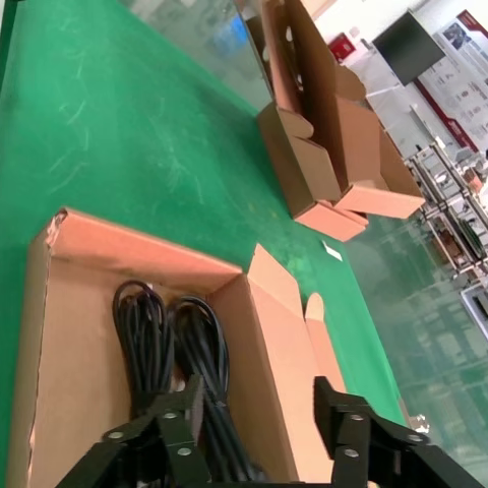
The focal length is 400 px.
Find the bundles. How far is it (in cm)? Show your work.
Pixel: (169, 341)
Endpoints: (122, 350), (173, 340)
Span in the image = √((173 - 122)² + (350 - 340)²) = 52 px
Real span ≈ 3.8 cm
Depth = focal length × real span / span in the image = 400 × 3.8 / 52 = 29.2 cm
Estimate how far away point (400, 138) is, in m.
5.88
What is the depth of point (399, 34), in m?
5.57
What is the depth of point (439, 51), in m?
5.36
